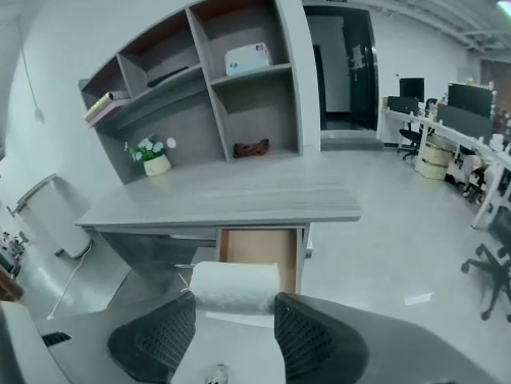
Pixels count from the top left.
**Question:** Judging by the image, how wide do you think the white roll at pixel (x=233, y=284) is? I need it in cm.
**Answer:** In reality, the white roll at pixel (x=233, y=284) is 3.2 cm wide.

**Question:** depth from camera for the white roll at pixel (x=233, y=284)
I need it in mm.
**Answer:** Along the camera's viewing axis, the white roll at pixel (x=233, y=284) is 90 mm out.

